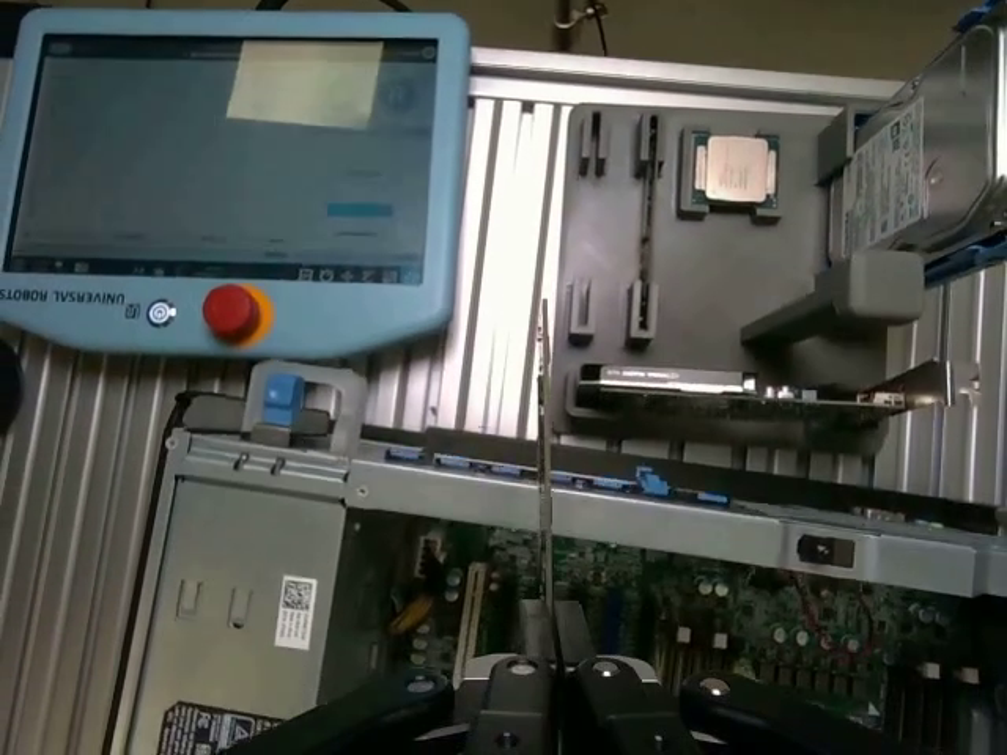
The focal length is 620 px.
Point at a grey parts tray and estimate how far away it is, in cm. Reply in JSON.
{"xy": [729, 266], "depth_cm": 39.3}
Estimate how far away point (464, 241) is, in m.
0.407
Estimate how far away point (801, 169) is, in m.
0.397
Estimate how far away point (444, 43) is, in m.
0.386
